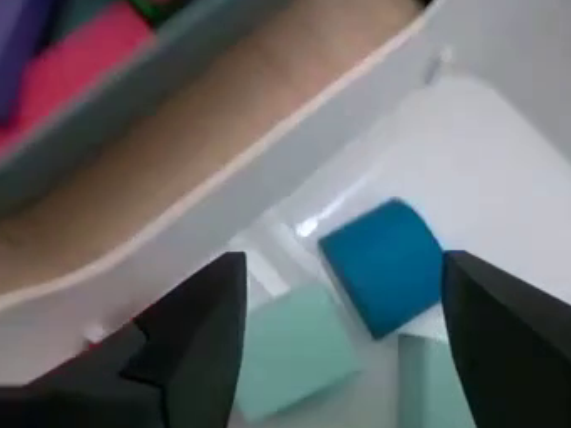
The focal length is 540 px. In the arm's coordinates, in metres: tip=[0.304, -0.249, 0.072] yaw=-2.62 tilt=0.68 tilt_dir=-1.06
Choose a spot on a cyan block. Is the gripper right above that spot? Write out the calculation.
Cyan block: pixel (299, 358)
Where the gripper would land: (327, 298)
Gap right in the image ≈ -0.008 m
Gap up in the image ≈ -0.016 m
Image right, in the arm's axes = (cos(yaw), sin(yaw)) = (cos(-2.62), sin(-2.62)) = (-0.867, -0.498)
Image up, in the arm's axes = (-sin(yaw), cos(yaw)) = (0.498, -0.867)
Move = gap right * image right + gap up * image up = -0.008 * (-0.867, -0.498) + (-0.016) * (0.498, -0.867) = (-0.001, 0.018) m
Target = tip + move = (0.304, -0.249) + (-0.001, 0.018) = (0.303, -0.231) m
Length of the move = sqrt((-0.001)^2 + 0.018^2) = 0.018 m
Lined up (within 0.02 m)? 0.018 < 0.02, so yes
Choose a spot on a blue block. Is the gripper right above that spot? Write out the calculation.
Blue block: pixel (382, 252)
Where the gripper would land: (327, 298)
Gap right in the image ≈ 0.017 m
Gap up in the image ≈ 0.014 m
Image right, in the arm's axes = (cos(yaw), sin(yaw)) = (cos(-2.62), sin(-2.62)) = (-0.867, -0.498)
Image up, in the arm's axes = (-sin(yaw), cos(yaw)) = (0.498, -0.867)
Move = gap right * image right + gap up * image up = 0.017 * (-0.867, -0.498) + 0.014 * (0.498, -0.867) = (-0.008, -0.021) m
Target = tip + move = (0.304, -0.249) + (-0.008, -0.021) = (0.296, -0.270) m
Length of the move = sqrt((-0.008)^2 + (-0.021)^2) = 0.022 m
Lined up (within 0.02 m)? 0.022 >= 0.02, so no
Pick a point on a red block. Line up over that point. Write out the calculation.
Red block: pixel (73, 66)
Where the gripper would land: (327, 298)
Gap right in the image ≈ -0.084 m
Gap up in the image ≈ 0.076 m
Image right, in the arm's axes = (cos(yaw), sin(yaw)) = (cos(-2.62), sin(-2.62)) = (-0.867, -0.498)
Image up, in the arm's axes = (-sin(yaw), cos(yaw)) = (0.498, -0.867)
Move = gap right * image right + gap up * image up = -0.084 * (-0.867, -0.498) + 0.076 * (0.498, -0.867) = (0.111, -0.024) m
Target = tip + move = (0.304, -0.249) + (0.111, -0.024) = (0.415, -0.273) m
Length of the move = sqrt(0.111^2 + (-0.024)^2) = 0.114 m
Lined up before moving (within 0.02 m)? 0.114 >= 0.02, so no
